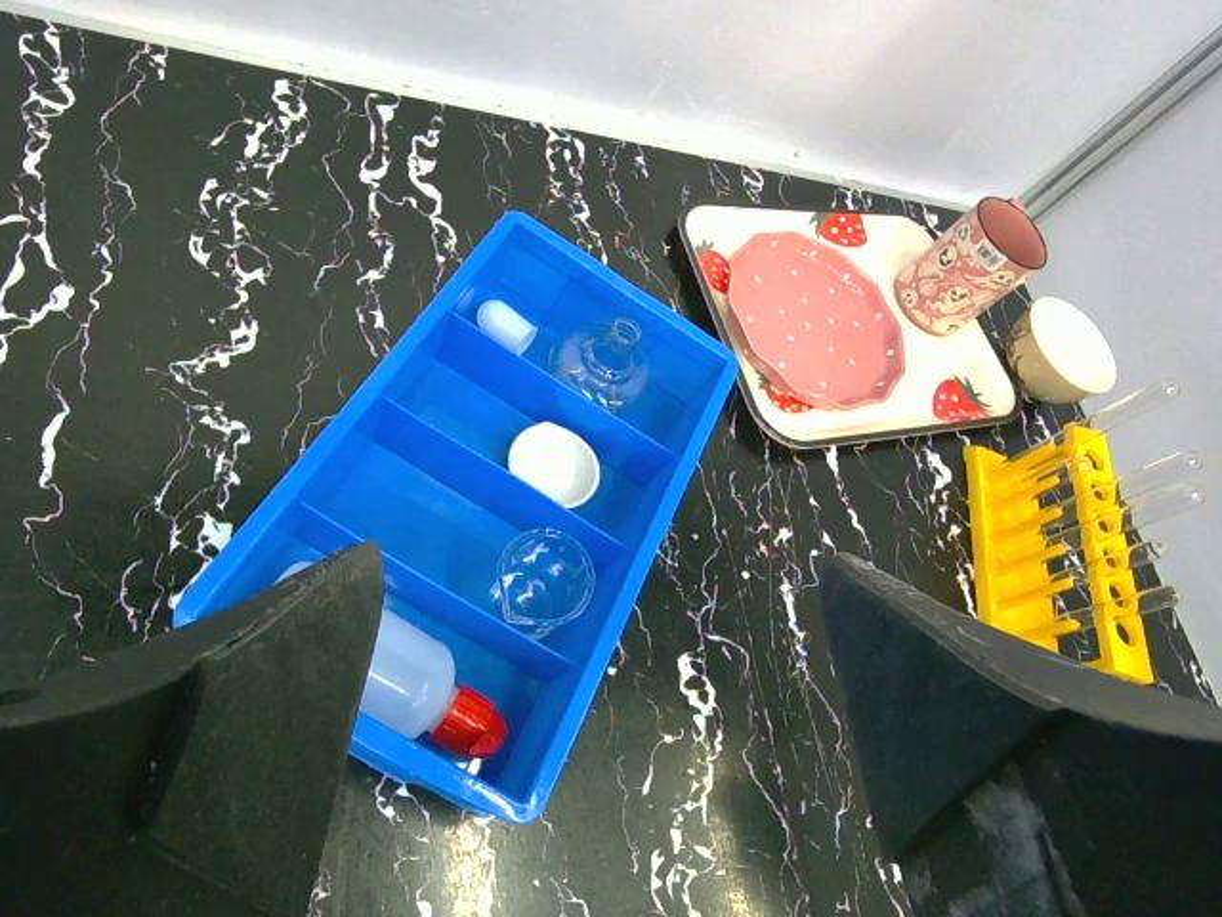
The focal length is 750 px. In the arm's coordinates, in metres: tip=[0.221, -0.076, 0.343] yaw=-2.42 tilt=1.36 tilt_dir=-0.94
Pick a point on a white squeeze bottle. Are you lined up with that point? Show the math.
White squeeze bottle: at (413, 696)
Going straight down, the gripper lands at: (402, 734)
Gap right in the picture ≈ 0.002 m
Gap up in the picture ≈ 0.019 m
Picture right, in the arm's axes = (cos(yaw), sin(yaw)) = (cos(-2.42), sin(-2.42)) = (-0.751, -0.661)
Picture up, in the arm's axes = (-sin(yaw), cos(yaw)) = (0.661, -0.751)
Move = gap right × picture right + gap up × picture up = 0.002 × (-0.751, -0.661) + 0.019 × (0.661, -0.751) = (0.011, -0.016) m
Target = tip + move = (0.221, -0.076) + (0.011, -0.016) = (0.232, -0.092) m
Distance to move = √(0.011² + (-0.016)²) = 0.019 m
Lined up (within 0.02 m)? 0.019 < 0.02, so yes
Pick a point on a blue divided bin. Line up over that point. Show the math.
Blue divided bin: at (405, 472)
Going straight down, the gripper lands at: (402, 734)
Gap right in the picture ≈ -0.014 m
Gap up in the picture ≈ 0.168 m
Picture right, in the arm's axes = (cos(yaw), sin(yaw)) = (cos(-2.42), sin(-2.42)) = (-0.751, -0.661)
Picture up, in the arm's axes = (-sin(yaw), cos(yaw)) = (0.661, -0.751)
Move = gap right × picture right + gap up × picture up = -0.014 × (-0.751, -0.661) + 0.168 × (0.661, -0.751) = (0.122, -0.117) m
Target = tip + move = (0.221, -0.076) + (0.122, -0.117) = (0.343, -0.193) m
Distance to move = √(0.122² + (-0.117)²) = 0.169 m
Already lined up (within 0.02 m)? 0.169 ≥ 0.02, so no
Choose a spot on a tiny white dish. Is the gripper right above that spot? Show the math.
Tiny white dish: at (554, 459)
Going straight down, the gripper lands at: (402, 734)
Gap right in the picture ≈ 0.082 m
Gap up in the picture ≈ 0.189 m
Picture right, in the arm's axes = (cos(yaw), sin(yaw)) = (cos(-2.42), sin(-2.42)) = (-0.751, -0.661)
Picture up, in the arm's axes = (-sin(yaw), cos(yaw)) = (0.661, -0.751)
Move = gap right × picture right + gap up × picture up = 0.082 × (-0.751, -0.661) + 0.189 × (0.661, -0.751) = (0.063, -0.196) m
Target = tip + move = (0.221, -0.076) + (0.063, -0.196) = (0.284, -0.272) m
Distance to move = √(0.063² + (-0.196)²) = 0.206 m
Lined up (within 0.02 m)? 0.206 ≥ 0.02, so no
